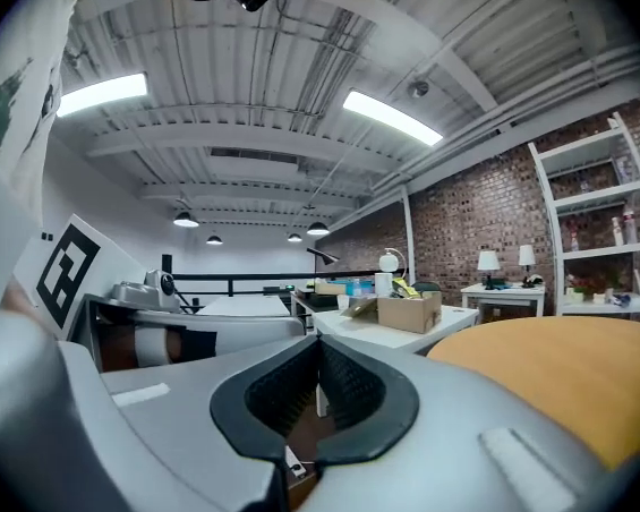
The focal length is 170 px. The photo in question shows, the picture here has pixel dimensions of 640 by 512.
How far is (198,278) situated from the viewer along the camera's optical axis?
1824 mm

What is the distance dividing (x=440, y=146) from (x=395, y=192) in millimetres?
1396

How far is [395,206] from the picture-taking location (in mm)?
3303

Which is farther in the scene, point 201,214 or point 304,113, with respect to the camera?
point 201,214

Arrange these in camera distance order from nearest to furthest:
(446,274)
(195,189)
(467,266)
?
(467,266), (446,274), (195,189)

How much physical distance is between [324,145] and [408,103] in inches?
50.75

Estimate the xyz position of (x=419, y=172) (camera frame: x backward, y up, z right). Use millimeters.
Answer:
(-2666, 1506, 1815)

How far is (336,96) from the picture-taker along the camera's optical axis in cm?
154.3

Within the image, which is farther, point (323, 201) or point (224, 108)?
point (323, 201)

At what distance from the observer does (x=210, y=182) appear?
129.75 inches

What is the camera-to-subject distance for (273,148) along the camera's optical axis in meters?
2.060

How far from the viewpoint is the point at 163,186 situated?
9.639ft

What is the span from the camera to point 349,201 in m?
4.534

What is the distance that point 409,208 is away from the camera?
2869mm

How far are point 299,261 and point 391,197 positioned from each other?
3480 mm

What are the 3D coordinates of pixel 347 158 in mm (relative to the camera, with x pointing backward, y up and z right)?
(-2452, 1544, 431)

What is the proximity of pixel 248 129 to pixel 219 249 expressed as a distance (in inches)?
152.25

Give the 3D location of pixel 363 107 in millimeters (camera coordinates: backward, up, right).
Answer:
(-1161, 1276, 373)

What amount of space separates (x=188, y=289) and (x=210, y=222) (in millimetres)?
2176

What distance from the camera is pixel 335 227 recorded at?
561.4 centimetres

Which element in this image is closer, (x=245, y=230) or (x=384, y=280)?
(x=384, y=280)

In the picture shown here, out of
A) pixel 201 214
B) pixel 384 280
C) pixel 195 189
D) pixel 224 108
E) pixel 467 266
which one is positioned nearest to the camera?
pixel 384 280

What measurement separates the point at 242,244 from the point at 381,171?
4.304m
